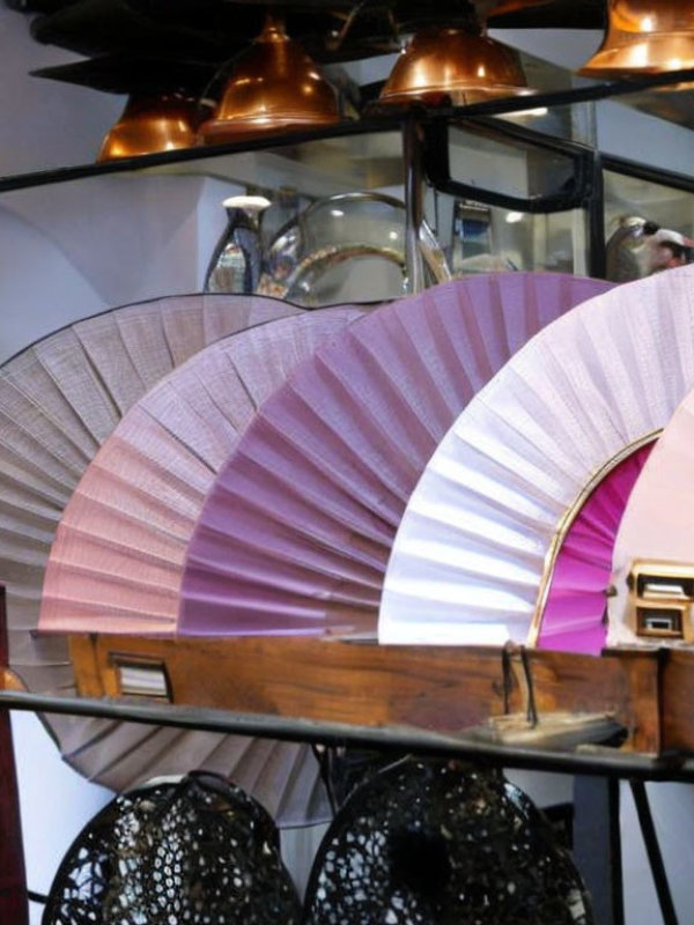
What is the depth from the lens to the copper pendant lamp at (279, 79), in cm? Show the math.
Opposite edges: (207, 119), (340, 119)
Physical size across the view ≈ 19.7 cm
Apparent size = 340 - 207 = 133 px
Focal length ≈ 3400 px
Depth = focal length · physical size / apparent size = 3400 · 19.7 / 133 = 503.6 cm
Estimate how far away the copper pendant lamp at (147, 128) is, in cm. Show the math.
Opposite edges: (102, 141), (197, 125)
Physical size across the view ≈ 16.5 cm
Apparent size = √((197 - 102)² + (141 - 125)²) = 96 px
Depth = focal length · physical size / apparent size = 3400 · 16.5 / 96 = 584.4 cm
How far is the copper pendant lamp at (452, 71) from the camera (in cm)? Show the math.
Opposite edges: (380, 92), (528, 89)
Physical size across the view ≈ 20.3 cm
Apparent size = √((528 - 380)² + (92 - 89)²) = 148 px
Depth = focal length · physical size / apparent size = 3400 · 20.3 / 148 = 466.4 cm
